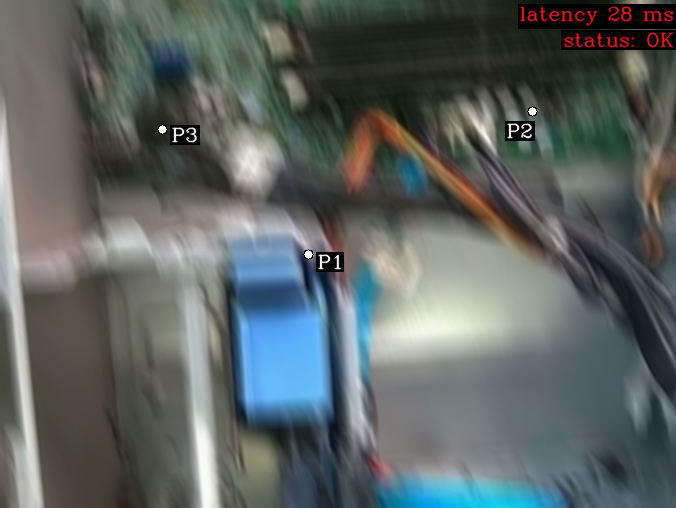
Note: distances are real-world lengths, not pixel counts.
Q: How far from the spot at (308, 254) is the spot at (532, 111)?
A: roughly 175 mm
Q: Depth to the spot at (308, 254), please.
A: I'd estimate 171 mm.
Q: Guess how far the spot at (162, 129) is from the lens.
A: Around 245 mm.
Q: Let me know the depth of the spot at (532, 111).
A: Maybe 307 mm.
